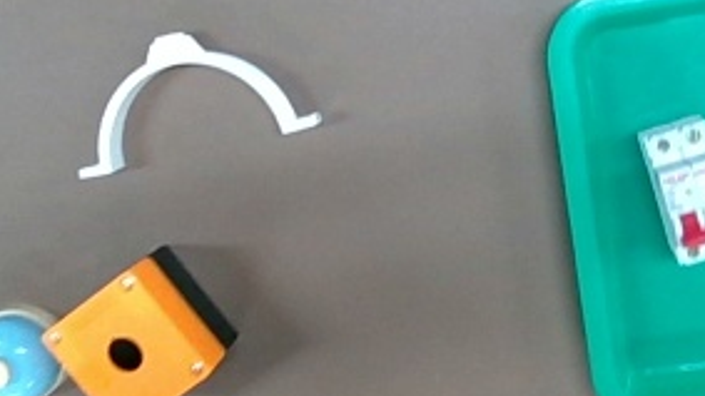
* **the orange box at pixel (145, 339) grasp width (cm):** 9.2
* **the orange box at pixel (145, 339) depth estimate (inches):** 22.1
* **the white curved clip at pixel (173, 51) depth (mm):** 569
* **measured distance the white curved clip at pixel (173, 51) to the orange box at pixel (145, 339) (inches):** 6.7
